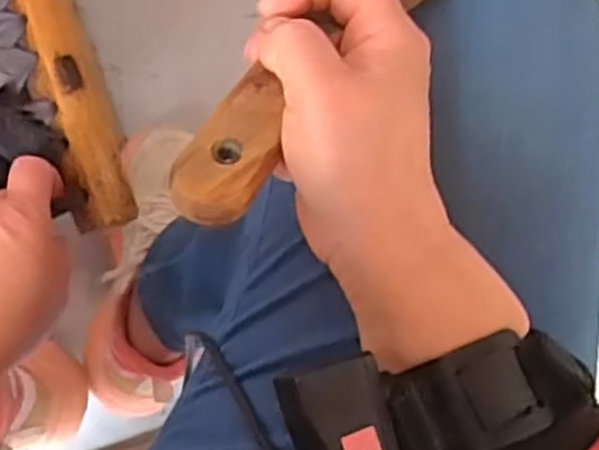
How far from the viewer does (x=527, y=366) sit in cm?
28.9

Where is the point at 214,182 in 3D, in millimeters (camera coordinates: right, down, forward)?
(-30, -15, 288)

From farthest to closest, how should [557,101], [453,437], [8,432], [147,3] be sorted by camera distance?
[147,3] → [8,432] → [557,101] → [453,437]

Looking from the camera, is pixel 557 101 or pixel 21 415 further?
pixel 21 415

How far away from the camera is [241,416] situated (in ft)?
1.20

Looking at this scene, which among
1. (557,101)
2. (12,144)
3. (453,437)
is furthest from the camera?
(12,144)

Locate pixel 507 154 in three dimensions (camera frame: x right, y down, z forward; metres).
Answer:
(0.082, -0.028, 0.334)

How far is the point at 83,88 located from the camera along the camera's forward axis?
0.45 m

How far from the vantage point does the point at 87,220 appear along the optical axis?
17.73 inches

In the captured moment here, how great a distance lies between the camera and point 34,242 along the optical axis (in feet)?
1.29

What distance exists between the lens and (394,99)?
0.931 ft

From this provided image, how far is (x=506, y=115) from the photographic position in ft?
1.09

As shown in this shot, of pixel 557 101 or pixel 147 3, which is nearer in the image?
pixel 557 101

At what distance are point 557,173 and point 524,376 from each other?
99mm

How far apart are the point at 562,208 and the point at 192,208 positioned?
0.16 m

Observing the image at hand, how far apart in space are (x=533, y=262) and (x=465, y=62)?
0.281 ft

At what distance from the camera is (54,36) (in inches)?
17.78

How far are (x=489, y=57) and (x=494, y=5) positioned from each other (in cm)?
2.3

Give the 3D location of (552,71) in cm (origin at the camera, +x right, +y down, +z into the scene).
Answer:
(10.2, -6.2, 34.3)

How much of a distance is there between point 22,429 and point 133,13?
0.41 m

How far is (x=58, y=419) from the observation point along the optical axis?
64.9 cm

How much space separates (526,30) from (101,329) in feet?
1.52

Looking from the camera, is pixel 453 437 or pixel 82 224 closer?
pixel 453 437
